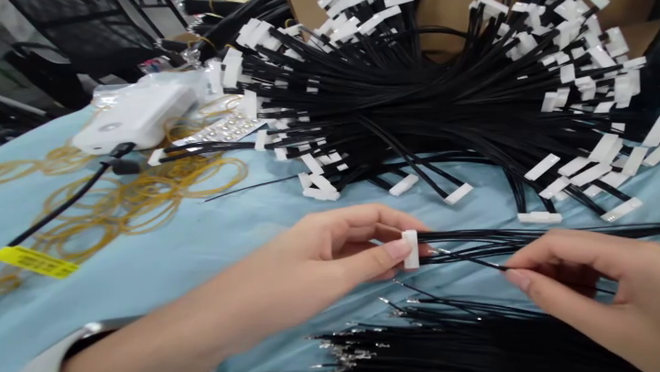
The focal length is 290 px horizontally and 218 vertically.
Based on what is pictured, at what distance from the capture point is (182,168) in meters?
0.327

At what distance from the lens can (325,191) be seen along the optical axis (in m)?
0.253

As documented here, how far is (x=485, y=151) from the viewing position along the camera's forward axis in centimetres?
21.3

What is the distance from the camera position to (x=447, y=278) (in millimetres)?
172

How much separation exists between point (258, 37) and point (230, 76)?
65 millimetres

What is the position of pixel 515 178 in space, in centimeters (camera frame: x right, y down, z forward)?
(15.0, -0.8, 20.4)

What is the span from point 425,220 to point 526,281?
9.4 cm

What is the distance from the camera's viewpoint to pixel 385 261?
0.500 ft

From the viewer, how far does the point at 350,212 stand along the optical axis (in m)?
0.161

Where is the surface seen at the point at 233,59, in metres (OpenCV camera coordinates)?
(-0.067, -0.125, 0.243)

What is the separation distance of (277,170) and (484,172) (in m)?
0.193

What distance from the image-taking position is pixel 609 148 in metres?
0.163

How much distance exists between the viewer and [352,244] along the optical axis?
0.188m

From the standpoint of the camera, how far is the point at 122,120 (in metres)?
0.361

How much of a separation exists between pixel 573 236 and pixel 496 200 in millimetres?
97

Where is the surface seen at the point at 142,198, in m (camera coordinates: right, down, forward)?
(-0.158, 0.015, 0.313)
